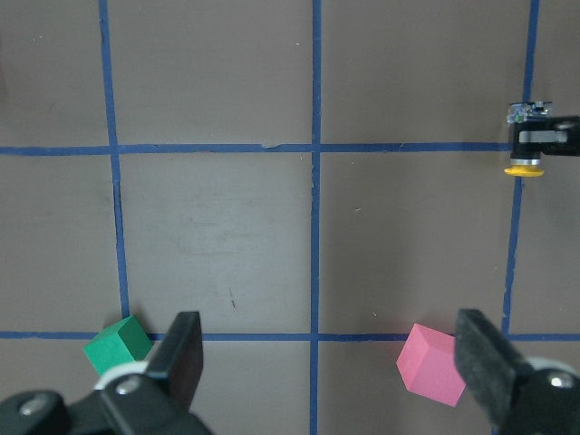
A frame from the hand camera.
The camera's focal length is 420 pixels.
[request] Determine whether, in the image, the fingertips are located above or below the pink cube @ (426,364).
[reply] Above
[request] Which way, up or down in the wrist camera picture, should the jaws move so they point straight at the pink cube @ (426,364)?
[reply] Down
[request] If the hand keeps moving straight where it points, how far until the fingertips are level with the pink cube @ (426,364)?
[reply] Roughly 28.0 centimetres
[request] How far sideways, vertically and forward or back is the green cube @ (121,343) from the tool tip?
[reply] 21.8 centimetres left, 17.1 centimetres down, 28.9 centimetres forward
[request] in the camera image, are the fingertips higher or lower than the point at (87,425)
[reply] Higher
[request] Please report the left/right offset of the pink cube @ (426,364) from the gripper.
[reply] 12.5 centimetres right
